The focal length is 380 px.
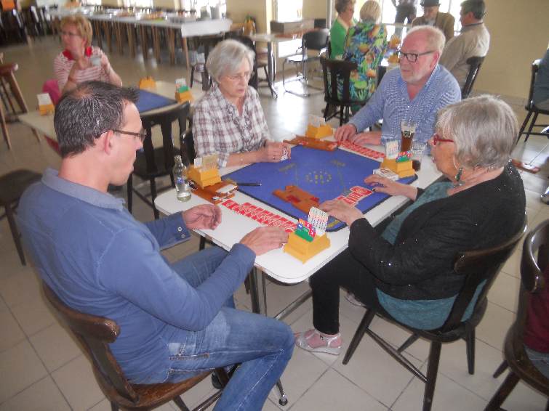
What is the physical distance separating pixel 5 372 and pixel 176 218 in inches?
49.7

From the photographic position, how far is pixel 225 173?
1825 mm

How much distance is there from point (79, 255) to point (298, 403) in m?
1.23

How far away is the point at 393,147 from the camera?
5.72ft

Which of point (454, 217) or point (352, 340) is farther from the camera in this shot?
point (352, 340)

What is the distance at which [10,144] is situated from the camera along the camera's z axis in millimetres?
4340

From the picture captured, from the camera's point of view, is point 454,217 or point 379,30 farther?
point 379,30

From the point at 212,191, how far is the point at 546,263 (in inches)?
50.9

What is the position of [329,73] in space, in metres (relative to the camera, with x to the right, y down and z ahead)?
(0.56, -1.34, 3.83)

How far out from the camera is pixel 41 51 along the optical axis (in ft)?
30.8

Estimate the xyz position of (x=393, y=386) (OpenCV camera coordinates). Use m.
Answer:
(0.55, 0.83, 1.72)

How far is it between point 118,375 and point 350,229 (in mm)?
863

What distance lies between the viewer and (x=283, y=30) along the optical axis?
650cm

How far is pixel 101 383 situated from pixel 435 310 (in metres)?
1.16

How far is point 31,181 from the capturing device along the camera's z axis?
2.57 metres

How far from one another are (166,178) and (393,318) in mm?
2670

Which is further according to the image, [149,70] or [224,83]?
[149,70]

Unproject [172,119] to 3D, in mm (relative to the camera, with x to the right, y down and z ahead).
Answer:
(-652, -552, 2416)

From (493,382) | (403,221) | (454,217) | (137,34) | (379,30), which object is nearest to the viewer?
(454,217)

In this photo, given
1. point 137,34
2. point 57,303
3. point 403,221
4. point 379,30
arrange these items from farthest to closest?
point 137,34 → point 379,30 → point 403,221 → point 57,303

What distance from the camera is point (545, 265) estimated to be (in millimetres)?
1310

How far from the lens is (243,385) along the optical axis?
125cm

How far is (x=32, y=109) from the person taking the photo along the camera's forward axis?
18.2 ft
